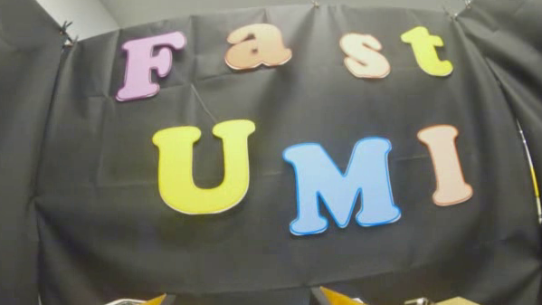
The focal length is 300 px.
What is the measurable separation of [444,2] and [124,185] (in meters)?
3.24

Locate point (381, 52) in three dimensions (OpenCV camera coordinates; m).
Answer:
(0.479, -0.482, 1.105)

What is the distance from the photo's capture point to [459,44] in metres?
1.10

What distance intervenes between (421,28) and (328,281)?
4.313 feet

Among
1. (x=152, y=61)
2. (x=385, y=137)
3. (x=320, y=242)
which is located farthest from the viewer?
(x=152, y=61)

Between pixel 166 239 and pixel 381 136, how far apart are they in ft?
2.67

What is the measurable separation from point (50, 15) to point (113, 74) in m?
0.67

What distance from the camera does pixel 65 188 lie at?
0.86 meters

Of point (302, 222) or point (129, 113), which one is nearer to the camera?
point (302, 222)

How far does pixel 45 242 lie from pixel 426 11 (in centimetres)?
212.4

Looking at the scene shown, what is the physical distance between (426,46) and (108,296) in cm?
174.9

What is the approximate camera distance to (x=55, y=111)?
38.99 inches

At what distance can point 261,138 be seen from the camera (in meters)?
0.96

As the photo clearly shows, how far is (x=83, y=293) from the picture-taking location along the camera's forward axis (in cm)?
77.2

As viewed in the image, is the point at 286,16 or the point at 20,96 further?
the point at 286,16

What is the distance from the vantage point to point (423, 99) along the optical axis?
100.6 centimetres

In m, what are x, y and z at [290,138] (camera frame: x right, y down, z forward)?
(0.067, -0.051, 0.961)

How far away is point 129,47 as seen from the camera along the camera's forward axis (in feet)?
3.88

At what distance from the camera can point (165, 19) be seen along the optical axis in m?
1.27

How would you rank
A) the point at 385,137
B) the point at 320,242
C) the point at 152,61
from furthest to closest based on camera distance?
the point at 152,61 → the point at 385,137 → the point at 320,242

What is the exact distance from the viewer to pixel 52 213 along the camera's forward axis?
82.0 cm

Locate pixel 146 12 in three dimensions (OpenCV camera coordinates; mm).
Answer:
(-1334, -1820, 2680)
